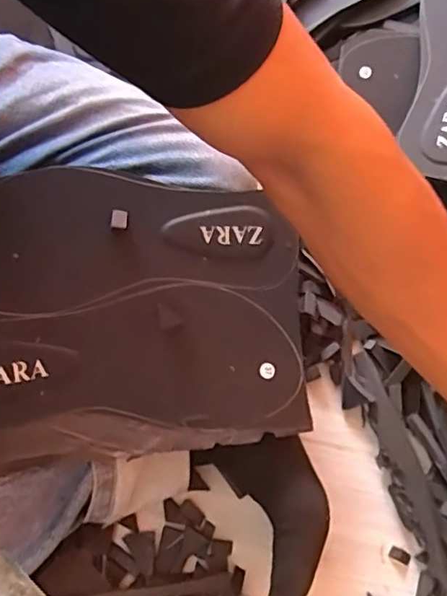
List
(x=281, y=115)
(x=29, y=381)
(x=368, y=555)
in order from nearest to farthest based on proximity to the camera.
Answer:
(x=281, y=115), (x=29, y=381), (x=368, y=555)

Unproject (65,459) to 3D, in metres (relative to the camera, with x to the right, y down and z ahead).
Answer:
(-0.107, 0.107, 0.389)

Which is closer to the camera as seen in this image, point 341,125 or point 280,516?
point 341,125

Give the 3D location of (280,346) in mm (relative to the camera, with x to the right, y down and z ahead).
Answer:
(41, 34, 409)

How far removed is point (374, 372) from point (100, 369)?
0.241 meters

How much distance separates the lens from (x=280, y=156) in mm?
262

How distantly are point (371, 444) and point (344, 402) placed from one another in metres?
0.039

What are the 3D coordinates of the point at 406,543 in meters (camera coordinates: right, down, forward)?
(0.147, 0.195, 0.480)

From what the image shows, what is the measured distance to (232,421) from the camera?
0.404 m

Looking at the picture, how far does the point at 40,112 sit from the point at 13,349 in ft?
0.617

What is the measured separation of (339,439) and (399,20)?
0.392 metres

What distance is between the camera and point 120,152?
0.409 metres

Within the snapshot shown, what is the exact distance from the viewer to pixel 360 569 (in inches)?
18.79

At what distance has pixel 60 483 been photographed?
1.284ft

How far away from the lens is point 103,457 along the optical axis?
0.394m

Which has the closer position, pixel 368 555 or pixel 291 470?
pixel 291 470

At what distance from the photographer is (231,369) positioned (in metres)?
0.405

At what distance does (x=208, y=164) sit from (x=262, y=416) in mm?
187

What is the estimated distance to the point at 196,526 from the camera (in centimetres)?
48.0

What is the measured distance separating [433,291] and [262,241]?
0.141m

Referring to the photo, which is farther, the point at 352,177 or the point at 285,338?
the point at 285,338

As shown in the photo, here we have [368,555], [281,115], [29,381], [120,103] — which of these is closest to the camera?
[281,115]

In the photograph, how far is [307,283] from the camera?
505 mm
